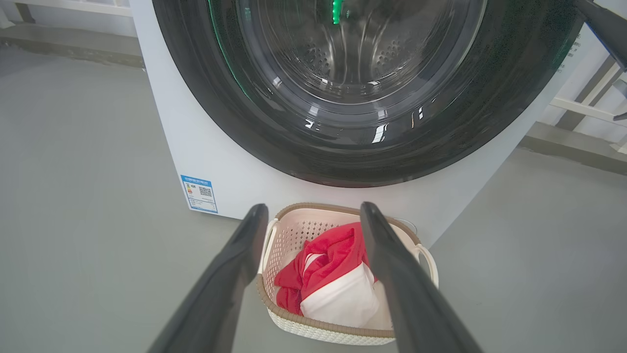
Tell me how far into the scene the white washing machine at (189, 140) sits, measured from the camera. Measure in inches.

The depth is 17.6in.

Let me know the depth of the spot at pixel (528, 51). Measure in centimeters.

Roughly 27.8cm from the viewpoint.

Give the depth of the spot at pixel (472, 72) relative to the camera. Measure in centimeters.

Depth: 32.8cm.

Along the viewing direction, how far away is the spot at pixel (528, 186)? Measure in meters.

I'd say 1.052m.

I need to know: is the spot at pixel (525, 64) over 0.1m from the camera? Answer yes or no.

yes

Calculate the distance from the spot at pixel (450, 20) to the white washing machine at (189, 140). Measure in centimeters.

Roughly 46.5cm in a straight line.

